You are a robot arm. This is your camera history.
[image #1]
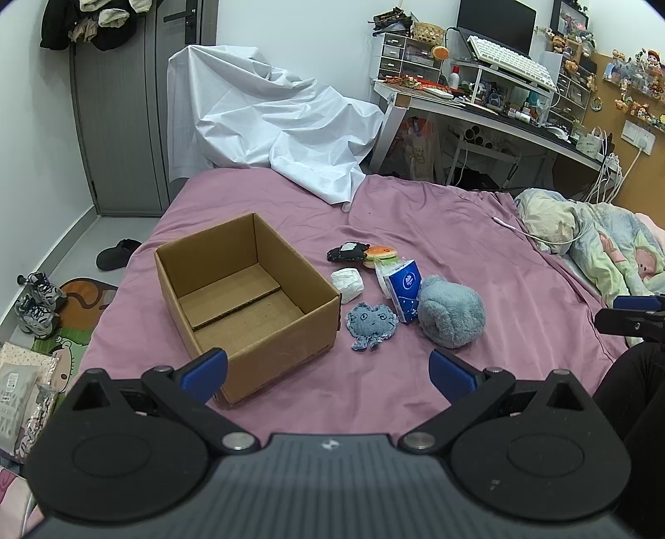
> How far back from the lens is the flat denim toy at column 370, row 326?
Approx. 38.2 cm.
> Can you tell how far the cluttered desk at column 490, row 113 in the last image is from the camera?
Approx. 73.8 cm.
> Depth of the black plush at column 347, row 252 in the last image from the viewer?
Approx. 47.3 cm.
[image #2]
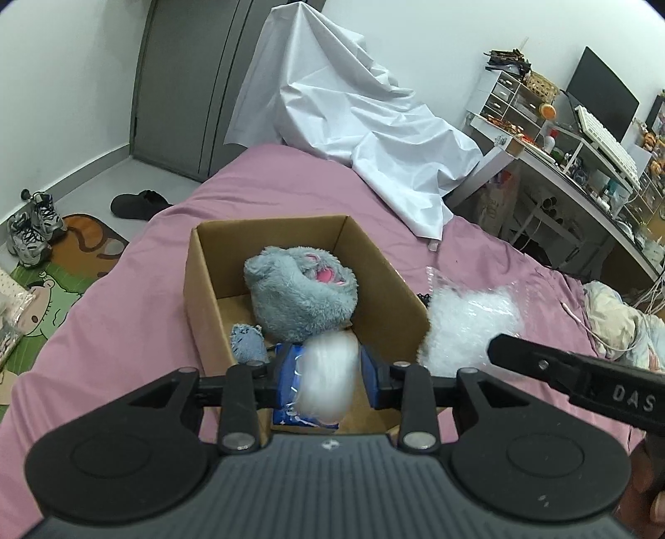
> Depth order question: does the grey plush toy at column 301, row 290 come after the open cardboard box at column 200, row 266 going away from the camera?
Yes.
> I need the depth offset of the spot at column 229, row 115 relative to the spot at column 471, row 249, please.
Approx. 52.1 cm.
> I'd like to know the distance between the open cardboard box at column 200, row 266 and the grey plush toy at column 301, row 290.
Approx. 8.2 cm.
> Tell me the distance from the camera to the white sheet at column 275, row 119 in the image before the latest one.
Approx. 82.1 cm.
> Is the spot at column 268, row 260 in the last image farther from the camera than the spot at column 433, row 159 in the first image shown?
No.
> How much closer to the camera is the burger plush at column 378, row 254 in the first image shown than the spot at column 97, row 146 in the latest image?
52.6 cm.
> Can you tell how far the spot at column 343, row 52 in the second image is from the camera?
Approx. 63.2 cm.
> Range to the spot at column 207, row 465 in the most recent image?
Approx. 4.9 cm.
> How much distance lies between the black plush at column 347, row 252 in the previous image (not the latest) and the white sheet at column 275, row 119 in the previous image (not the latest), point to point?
Approx. 58.1 cm.
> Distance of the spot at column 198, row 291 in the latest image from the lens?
Approx. 21.5 cm.
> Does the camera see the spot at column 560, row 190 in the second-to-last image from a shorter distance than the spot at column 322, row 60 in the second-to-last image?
No.
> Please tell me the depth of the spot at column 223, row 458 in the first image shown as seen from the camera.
Approx. 5.3 cm.
